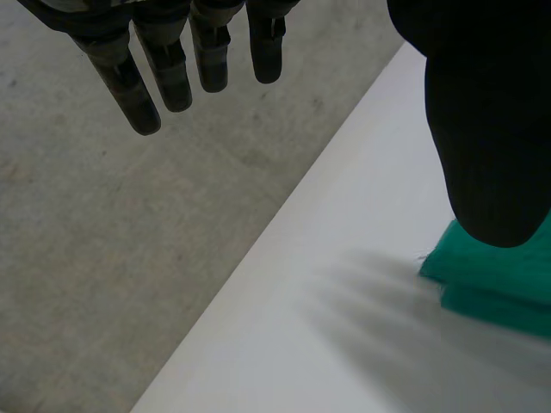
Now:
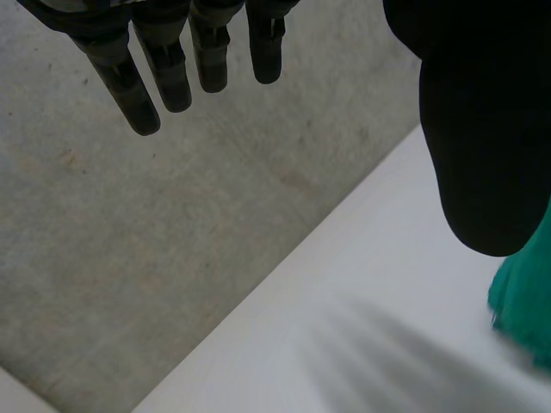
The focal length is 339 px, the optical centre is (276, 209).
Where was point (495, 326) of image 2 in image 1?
moved
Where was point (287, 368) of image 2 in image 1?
[270, 342]
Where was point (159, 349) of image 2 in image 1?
[144, 350]
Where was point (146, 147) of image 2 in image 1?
[95, 145]
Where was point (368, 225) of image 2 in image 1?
[332, 191]
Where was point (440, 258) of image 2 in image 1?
[402, 208]
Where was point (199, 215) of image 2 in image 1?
[163, 208]
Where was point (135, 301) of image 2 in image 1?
[110, 306]
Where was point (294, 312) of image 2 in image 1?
[272, 288]
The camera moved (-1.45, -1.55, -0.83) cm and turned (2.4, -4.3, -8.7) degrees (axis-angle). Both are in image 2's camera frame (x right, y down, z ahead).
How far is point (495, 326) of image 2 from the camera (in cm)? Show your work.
In image 1: it moved, so can't triangulate
Depth ≈ 23.4 cm
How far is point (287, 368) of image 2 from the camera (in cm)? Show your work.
In image 1: (270, 342)
Lens distortion: small
With the camera's turn undone = (270, 342) rotated by (-2.4, 4.3, 8.7) degrees = (274, 358)
Parallax in x = 274 - 287 = -13 px
Pixels from centre = 274 - 276 = -2 px
Depth = (focal length × move right - pixels from centre × move ahead) / parallax = (339 × (-1.45) - (-2) × (-0.83)) / (-13) = (-491.55 - 1.66) / (-13) = -493.21 / (-13) = 37.9 cm
